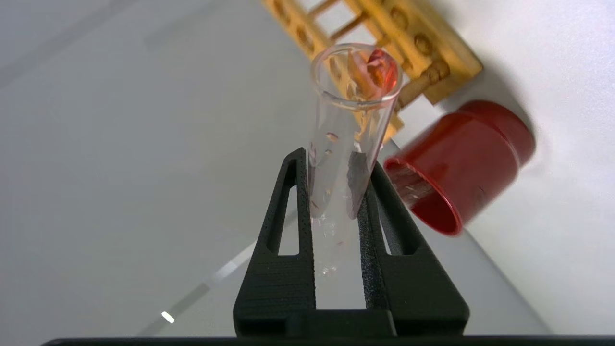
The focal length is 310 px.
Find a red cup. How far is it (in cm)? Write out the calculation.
Location: (458, 165)
Edges: (429, 127), (495, 196)
Apparent size = sqrt((495 - 429)^2 + (196 - 127)^2) = 95 px
True size ≈ 7.1 cm
Depth = focal length * true size / apparent size = 310 * 7.1 / 95 = 23.2 cm
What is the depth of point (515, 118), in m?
0.231
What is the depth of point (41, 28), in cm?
43.8
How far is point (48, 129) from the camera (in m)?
0.423
